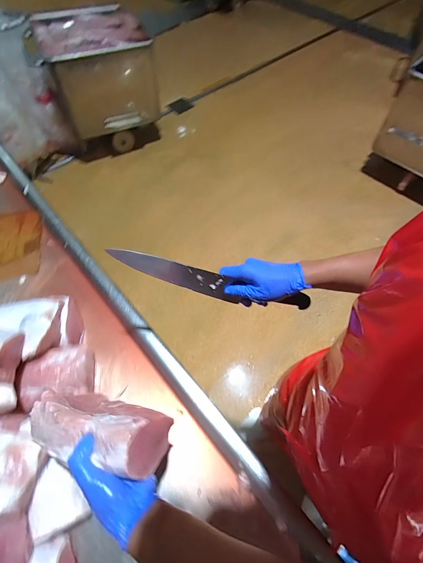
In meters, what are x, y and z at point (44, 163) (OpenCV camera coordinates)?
(-1.401, -0.994, 2.322)

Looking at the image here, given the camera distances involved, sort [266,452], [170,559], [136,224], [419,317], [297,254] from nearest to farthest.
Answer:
[419,317] < [170,559] < [266,452] < [297,254] < [136,224]

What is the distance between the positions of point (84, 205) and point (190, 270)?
176.0 centimetres

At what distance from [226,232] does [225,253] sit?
0.148 meters

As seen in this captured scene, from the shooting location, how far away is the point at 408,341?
194 millimetres

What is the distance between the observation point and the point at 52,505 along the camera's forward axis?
1.475 ft

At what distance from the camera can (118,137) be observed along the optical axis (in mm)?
2277

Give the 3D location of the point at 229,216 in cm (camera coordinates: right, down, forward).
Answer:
(12.5, -45.2, 192.5)

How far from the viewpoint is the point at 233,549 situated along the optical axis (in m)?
0.295

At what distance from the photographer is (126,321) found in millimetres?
639

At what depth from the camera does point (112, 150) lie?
241.8cm

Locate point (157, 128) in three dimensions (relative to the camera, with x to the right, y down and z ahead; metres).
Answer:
(-0.485, -1.371, 2.476)

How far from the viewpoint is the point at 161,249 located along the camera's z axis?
6.450ft

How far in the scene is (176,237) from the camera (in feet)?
6.569

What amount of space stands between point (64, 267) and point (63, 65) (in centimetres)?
170.9

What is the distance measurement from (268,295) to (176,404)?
11.94 inches

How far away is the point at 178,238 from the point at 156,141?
104.7 cm

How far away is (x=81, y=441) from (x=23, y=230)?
69.8 cm

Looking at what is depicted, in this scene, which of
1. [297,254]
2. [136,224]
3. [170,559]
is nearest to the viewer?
[170,559]

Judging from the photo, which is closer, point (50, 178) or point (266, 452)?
point (266, 452)

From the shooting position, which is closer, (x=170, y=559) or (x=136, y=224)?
(x=170, y=559)

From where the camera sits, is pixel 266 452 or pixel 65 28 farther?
pixel 65 28

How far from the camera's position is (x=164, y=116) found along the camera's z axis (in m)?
2.522
